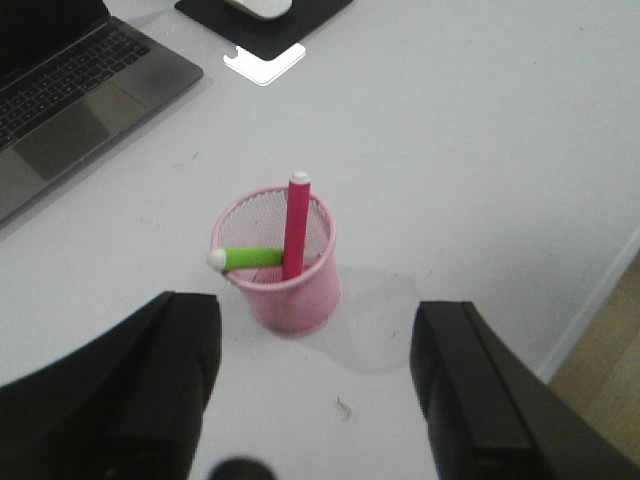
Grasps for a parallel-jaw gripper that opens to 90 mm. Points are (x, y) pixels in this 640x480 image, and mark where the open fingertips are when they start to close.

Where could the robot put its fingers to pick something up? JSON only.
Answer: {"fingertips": [[258, 238], [345, 290]]}

